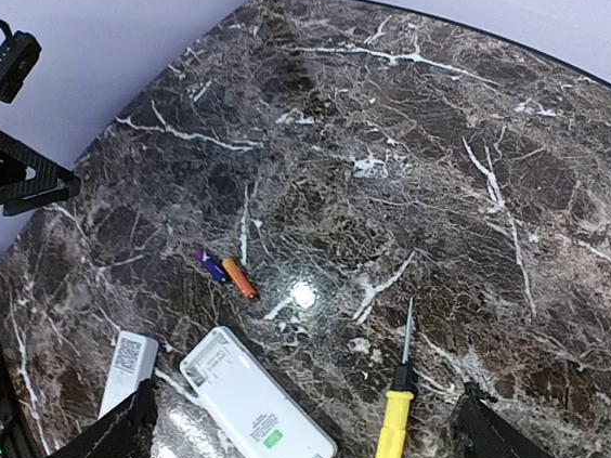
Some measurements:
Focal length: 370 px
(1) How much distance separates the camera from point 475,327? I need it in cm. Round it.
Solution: 24 centimetres
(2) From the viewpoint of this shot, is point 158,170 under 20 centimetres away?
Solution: no
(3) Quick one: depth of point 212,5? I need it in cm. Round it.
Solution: 56 centimetres
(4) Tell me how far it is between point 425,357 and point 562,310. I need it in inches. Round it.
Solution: 4 inches
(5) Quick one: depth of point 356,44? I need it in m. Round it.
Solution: 0.42 metres
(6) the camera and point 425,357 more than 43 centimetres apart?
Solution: no
